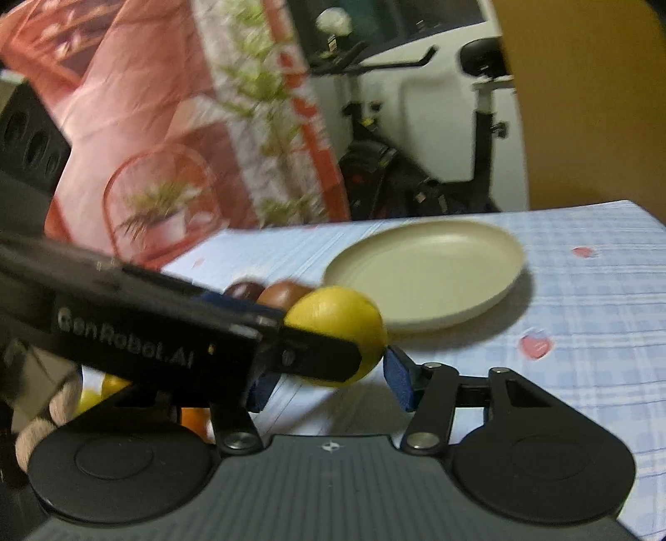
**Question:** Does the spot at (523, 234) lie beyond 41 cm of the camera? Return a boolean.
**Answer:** false

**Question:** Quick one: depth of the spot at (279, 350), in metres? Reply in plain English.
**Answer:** The distance from the camera to the spot at (279, 350) is 0.094 m.

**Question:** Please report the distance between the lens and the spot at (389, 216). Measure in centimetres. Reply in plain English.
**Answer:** Measured from the camera, the spot at (389, 216) is 124.8 cm away.

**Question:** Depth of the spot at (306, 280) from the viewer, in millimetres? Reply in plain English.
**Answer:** From the viewpoint of this photo, the spot at (306, 280) is 362 mm away.

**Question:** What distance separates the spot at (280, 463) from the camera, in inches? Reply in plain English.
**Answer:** Measured from the camera, the spot at (280, 463) is 1.9 in away.

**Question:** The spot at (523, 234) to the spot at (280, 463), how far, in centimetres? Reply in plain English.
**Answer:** Going straight from the spot at (523, 234) to the spot at (280, 463) covers 36.3 cm.

